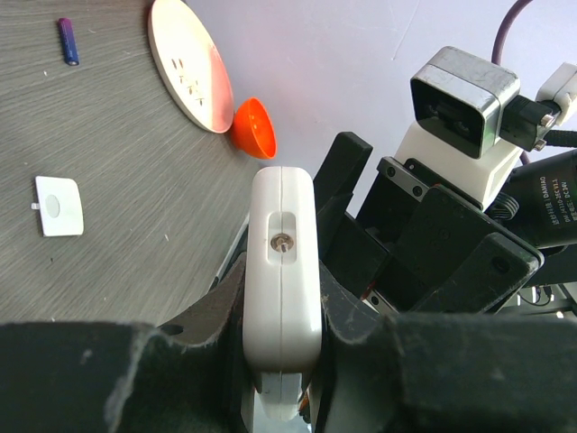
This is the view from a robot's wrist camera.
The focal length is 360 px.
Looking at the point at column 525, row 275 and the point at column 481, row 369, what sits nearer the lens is the point at column 481, row 369.
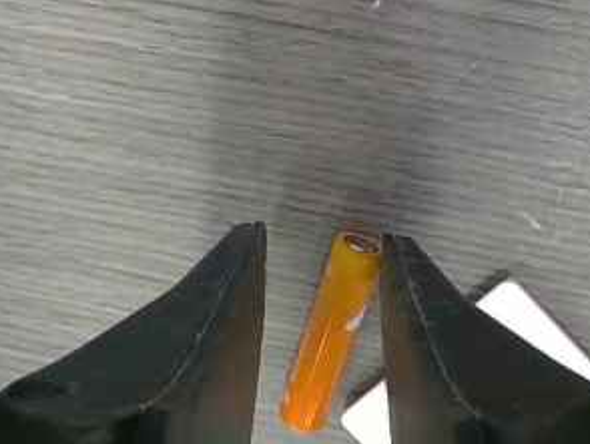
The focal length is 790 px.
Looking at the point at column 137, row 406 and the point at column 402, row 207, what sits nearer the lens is the point at column 137, row 406.
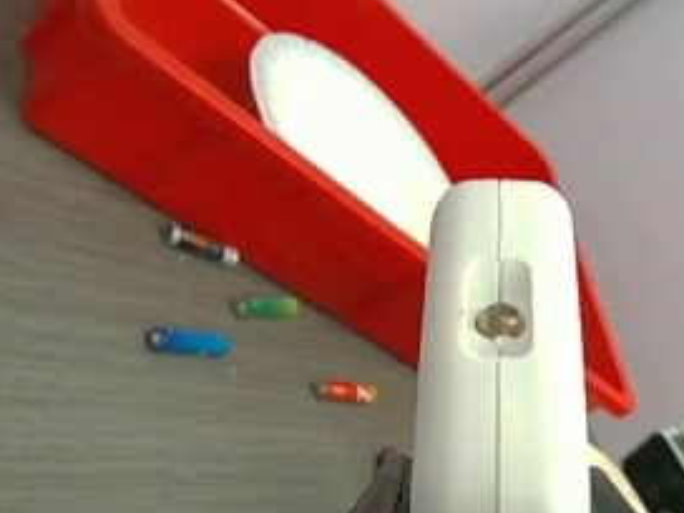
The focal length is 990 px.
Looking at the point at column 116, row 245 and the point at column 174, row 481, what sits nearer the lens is the point at column 174, row 481.
